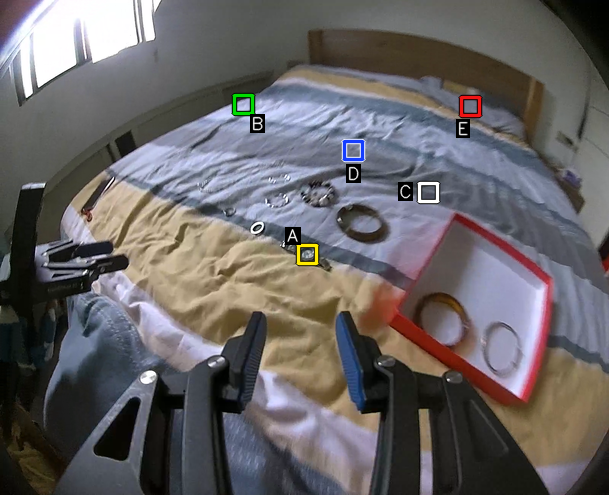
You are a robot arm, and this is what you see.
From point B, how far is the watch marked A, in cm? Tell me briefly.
Approximately 100.8 cm.
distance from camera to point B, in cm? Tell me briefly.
93.8 cm.
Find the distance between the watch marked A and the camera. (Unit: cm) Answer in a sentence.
Its depth is about 31.1 cm.
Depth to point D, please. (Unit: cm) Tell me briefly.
Around 51.4 cm.
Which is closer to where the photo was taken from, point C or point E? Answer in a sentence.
Point C is closest.
